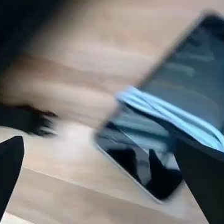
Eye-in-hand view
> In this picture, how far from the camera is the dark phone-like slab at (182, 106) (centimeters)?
The photo places the dark phone-like slab at (182, 106) at a depth of 17.1 cm.
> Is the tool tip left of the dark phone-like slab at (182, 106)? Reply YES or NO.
YES.
